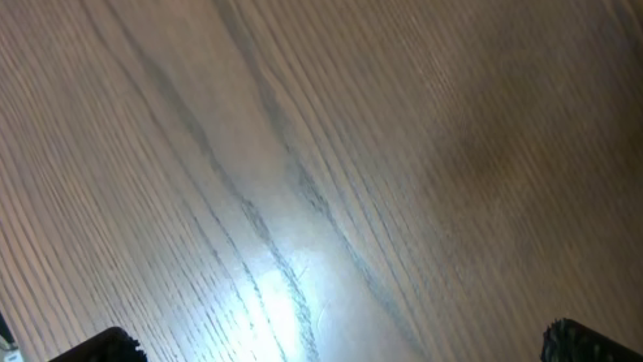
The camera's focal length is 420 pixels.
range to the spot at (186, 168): 28.2 centimetres
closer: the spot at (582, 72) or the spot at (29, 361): the spot at (582, 72)
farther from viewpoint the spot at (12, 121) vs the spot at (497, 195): the spot at (12, 121)
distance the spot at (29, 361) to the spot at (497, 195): 34.6 centimetres
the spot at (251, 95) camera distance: 27.2 centimetres
